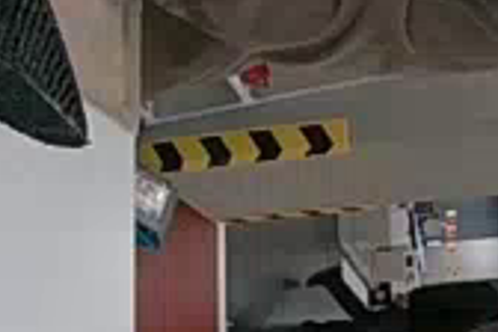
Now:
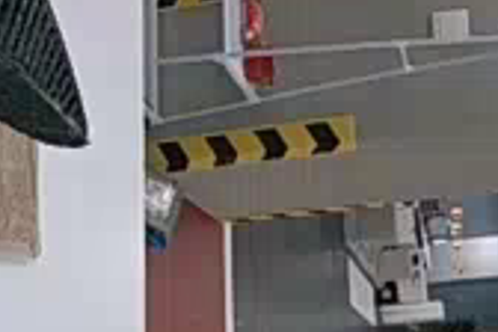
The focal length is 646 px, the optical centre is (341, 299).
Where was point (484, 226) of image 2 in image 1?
[478, 229]
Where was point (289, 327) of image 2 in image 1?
[282, 327]
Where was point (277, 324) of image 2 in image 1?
[270, 324]
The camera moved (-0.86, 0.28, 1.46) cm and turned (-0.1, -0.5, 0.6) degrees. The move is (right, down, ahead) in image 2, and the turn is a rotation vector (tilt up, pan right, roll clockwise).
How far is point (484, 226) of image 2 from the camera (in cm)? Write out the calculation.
Match in image 1: (478, 229)
Lens distortion: small
Without the rotation = (478, 229) rotated by (0.1, 0.5, -0.6) degrees = (483, 226)
Shift in x = 483 - 484 = -1 px, too small to triangulate
Estimated depth ≈ 1101.0 cm
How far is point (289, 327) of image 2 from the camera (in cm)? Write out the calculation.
Match in image 1: (282, 327)
Lens distortion: small
Without the rotation = (282, 327) rotated by (0.1, 0.5, -0.6) degrees = (288, 326)
Shift in x = 288 - 289 = -1 px, too small to triangulate
Estimated depth ≈ 432.5 cm
